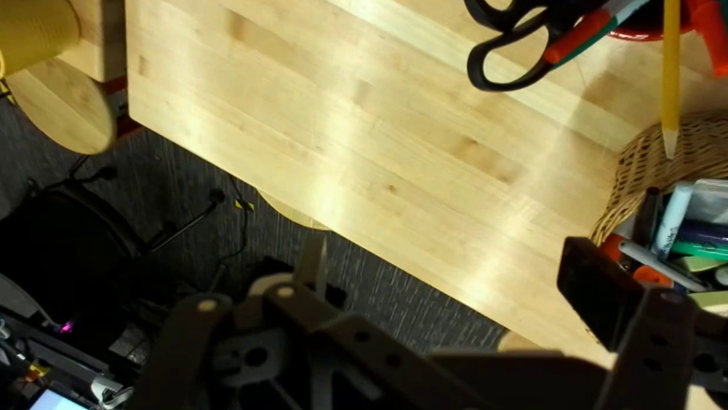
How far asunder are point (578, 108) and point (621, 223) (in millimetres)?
126

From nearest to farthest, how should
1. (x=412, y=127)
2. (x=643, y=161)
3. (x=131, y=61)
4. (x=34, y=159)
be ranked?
(x=643, y=161), (x=412, y=127), (x=131, y=61), (x=34, y=159)

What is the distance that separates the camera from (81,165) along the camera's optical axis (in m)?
2.264

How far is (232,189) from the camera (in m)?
1.974

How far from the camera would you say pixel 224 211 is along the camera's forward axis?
82.43 inches

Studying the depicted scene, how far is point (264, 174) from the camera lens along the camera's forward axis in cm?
53.7

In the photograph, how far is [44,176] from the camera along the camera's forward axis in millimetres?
2525

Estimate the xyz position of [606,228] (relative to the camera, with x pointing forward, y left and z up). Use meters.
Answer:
(0.281, -0.160, -0.016)

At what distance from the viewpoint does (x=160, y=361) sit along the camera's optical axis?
88 millimetres

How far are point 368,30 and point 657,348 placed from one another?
0.355 meters

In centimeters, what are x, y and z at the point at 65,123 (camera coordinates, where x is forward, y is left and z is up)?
(111.8, 77.6, 21.1)

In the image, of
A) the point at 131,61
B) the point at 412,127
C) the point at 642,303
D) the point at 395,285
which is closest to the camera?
the point at 642,303

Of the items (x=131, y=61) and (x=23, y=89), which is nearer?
(x=131, y=61)

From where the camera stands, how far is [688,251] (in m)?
0.280

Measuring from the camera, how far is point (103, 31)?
50.3 cm

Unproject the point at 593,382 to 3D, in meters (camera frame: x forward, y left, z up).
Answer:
(0.086, -0.046, -0.036)

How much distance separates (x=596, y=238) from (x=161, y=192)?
224.4 centimetres

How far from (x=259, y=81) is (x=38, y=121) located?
1029 mm

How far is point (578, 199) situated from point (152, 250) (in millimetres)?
2037

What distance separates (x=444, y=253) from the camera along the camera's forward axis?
1.677 ft

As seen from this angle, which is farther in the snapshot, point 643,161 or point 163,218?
point 163,218

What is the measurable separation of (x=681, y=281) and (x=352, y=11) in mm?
330
